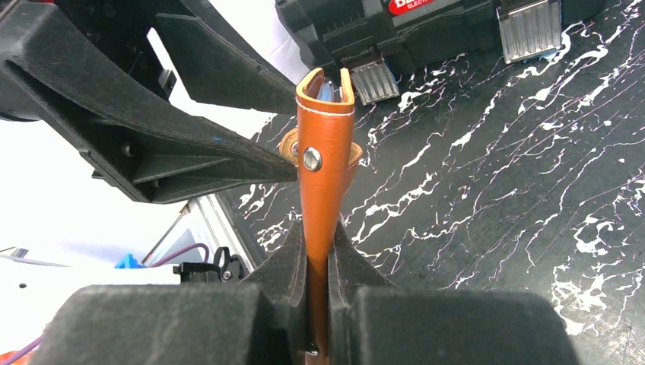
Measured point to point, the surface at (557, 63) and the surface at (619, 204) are 0.201 metres apart.
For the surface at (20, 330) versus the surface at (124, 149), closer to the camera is the surface at (124, 149).
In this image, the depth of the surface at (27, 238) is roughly 0.603 metres.
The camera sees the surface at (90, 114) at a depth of 0.120 metres.
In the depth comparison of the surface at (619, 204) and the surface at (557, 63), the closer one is the surface at (619, 204).
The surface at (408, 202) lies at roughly 0.466 metres from the camera.
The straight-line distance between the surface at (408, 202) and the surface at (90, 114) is 0.406 metres.
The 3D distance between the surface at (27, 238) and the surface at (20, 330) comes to 0.367 metres.
